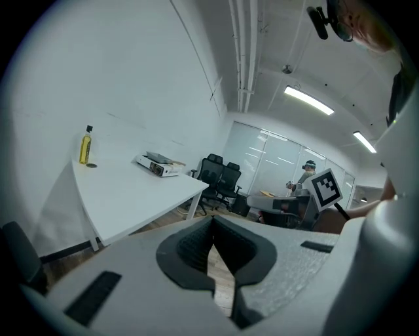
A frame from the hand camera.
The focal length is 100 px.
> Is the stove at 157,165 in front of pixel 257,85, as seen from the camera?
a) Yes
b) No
a)
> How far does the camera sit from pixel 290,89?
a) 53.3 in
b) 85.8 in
a)
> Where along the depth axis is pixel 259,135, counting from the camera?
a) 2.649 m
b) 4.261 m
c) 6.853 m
a)
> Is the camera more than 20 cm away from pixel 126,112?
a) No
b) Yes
b)
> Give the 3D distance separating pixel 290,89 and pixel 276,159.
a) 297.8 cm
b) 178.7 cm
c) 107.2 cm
b)
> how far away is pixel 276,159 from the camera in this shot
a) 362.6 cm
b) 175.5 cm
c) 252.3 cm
c)
